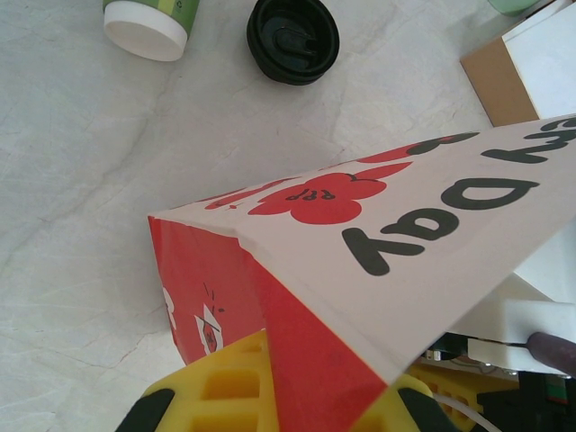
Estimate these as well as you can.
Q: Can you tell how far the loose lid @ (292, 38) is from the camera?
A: From the viewpoint of this photo, the loose lid @ (292, 38) is 34.8 cm away.
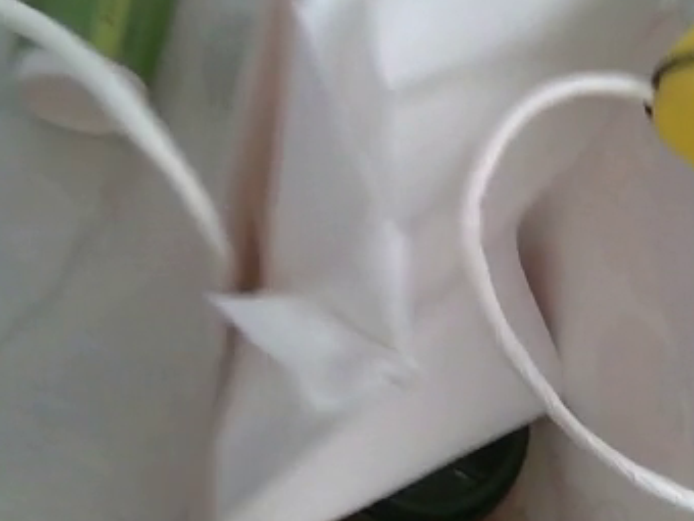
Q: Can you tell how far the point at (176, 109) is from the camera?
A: From the viewpoint of this photo, the point at (176, 109) is 48.0 cm away.
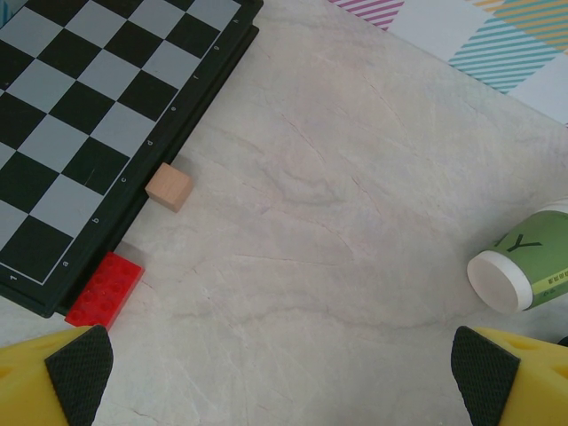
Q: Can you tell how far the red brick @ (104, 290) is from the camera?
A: From the viewpoint of this photo, the red brick @ (104, 290) is 28.6 cm away.
